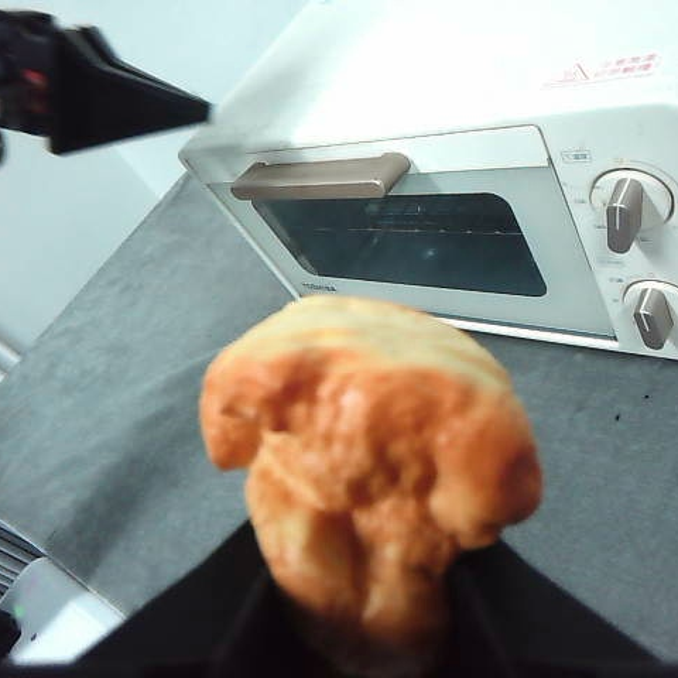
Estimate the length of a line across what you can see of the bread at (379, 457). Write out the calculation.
Real span ≈ 4.8 cm
Edge pixels: (298, 301), (442, 576)
Apparent span = √((442 − 298)² + (576 − 301)²) = 310 px
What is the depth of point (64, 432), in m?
0.69
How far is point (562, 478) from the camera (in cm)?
39.1
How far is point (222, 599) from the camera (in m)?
0.08
